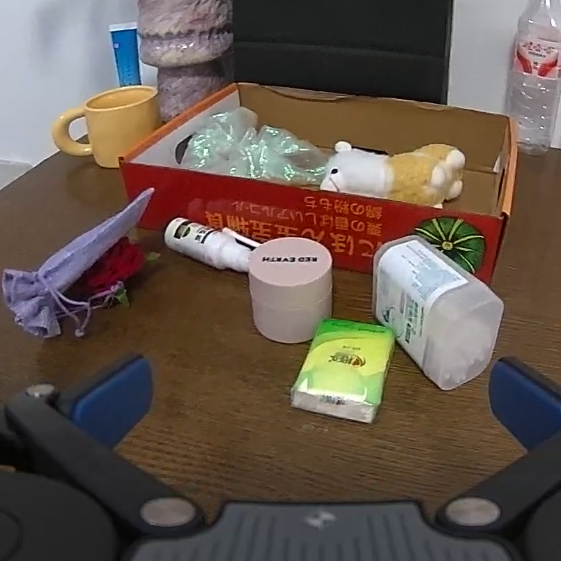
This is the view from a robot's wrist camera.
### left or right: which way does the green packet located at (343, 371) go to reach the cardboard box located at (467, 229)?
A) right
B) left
A

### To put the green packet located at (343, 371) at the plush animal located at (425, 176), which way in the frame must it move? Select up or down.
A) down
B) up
B

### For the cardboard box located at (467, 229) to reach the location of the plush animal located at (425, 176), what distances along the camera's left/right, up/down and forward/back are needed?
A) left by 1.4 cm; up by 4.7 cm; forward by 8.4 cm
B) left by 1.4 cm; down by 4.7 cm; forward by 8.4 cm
A

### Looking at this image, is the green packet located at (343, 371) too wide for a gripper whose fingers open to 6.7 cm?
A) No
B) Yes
A

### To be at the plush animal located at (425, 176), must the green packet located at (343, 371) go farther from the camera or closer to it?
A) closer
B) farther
B

